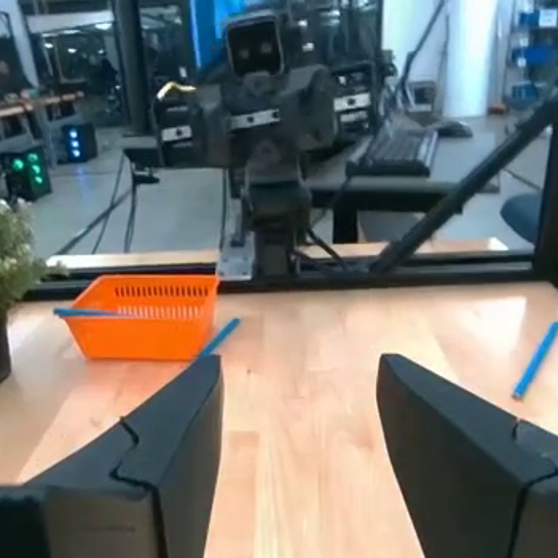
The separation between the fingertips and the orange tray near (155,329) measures 17 inches.
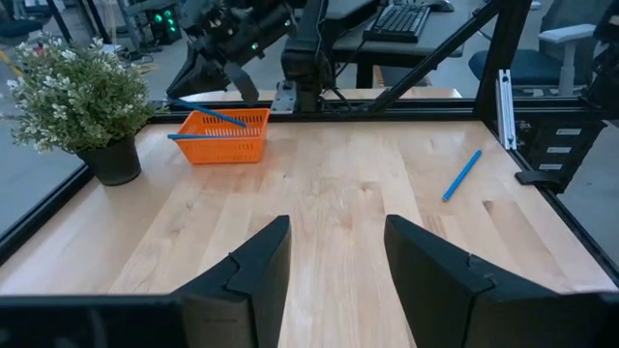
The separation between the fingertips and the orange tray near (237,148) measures 17 inches.
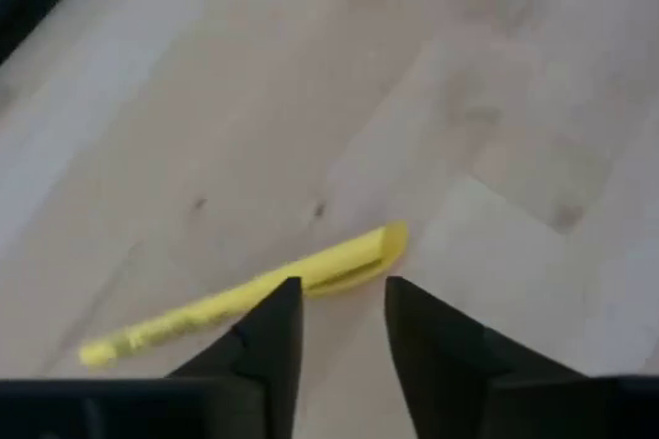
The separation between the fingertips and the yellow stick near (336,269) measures 2 inches.
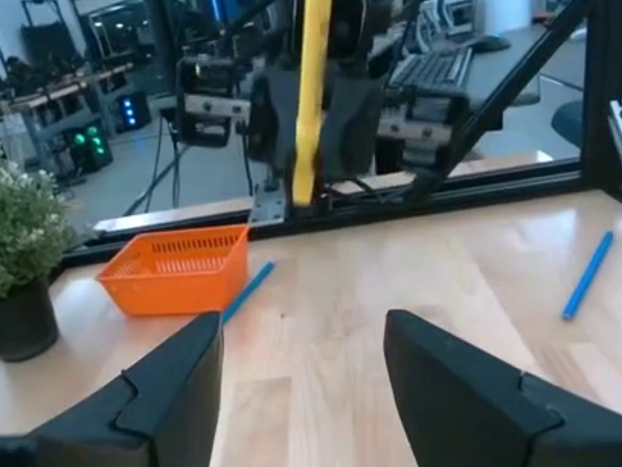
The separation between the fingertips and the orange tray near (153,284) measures 17 inches.
